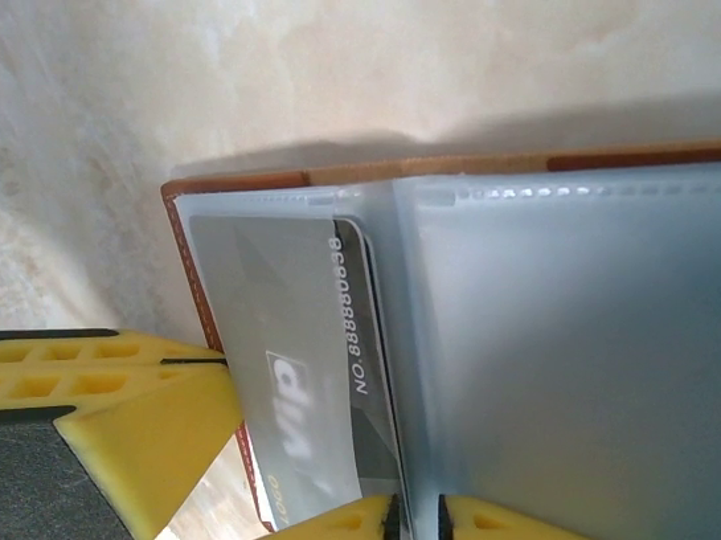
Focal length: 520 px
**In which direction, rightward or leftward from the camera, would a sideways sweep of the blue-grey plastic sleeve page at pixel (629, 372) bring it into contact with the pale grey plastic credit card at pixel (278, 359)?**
Leftward

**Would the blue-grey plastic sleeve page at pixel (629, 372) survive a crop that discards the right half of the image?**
No

